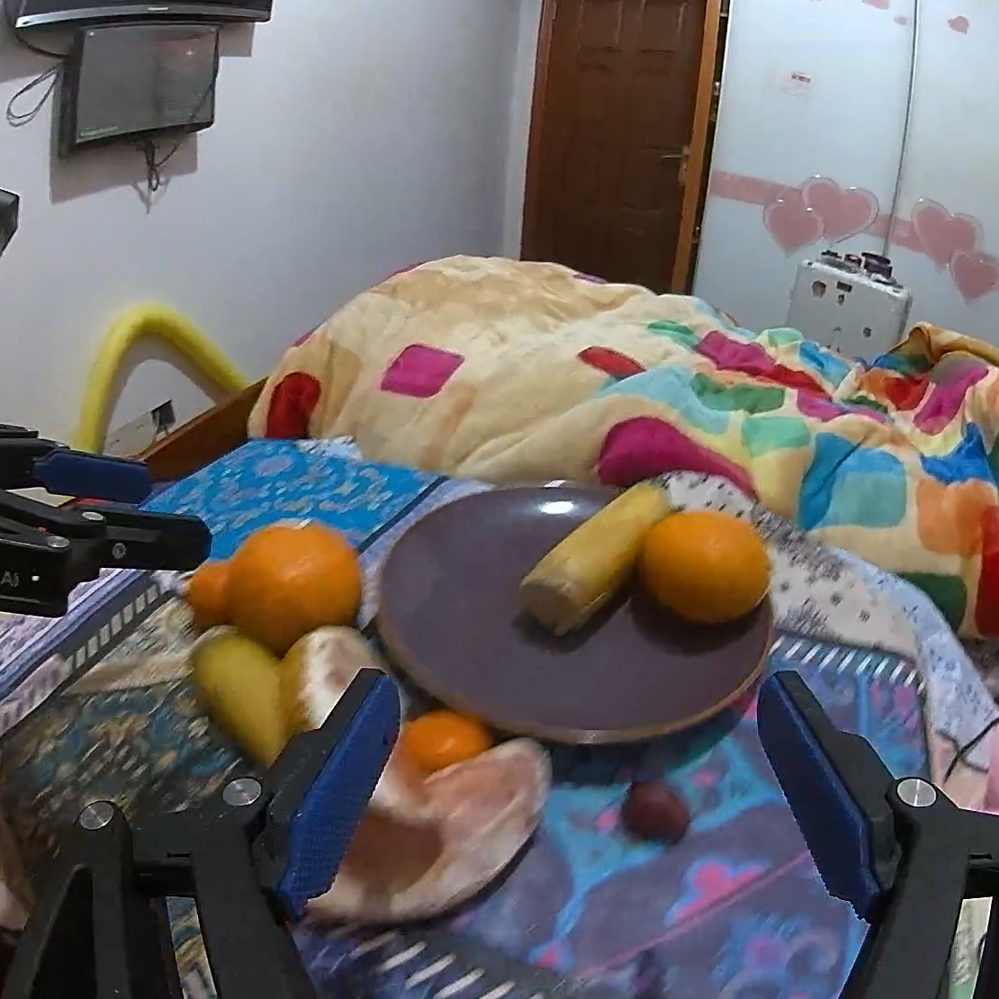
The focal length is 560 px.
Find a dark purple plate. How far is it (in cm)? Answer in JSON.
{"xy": [634, 675], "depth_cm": 24.2}
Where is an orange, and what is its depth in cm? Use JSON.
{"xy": [704, 562], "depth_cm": 25.2}
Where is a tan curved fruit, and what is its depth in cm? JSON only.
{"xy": [233, 671], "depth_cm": 18.8}
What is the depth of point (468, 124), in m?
1.895
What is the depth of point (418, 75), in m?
1.465
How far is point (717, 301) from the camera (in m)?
1.911
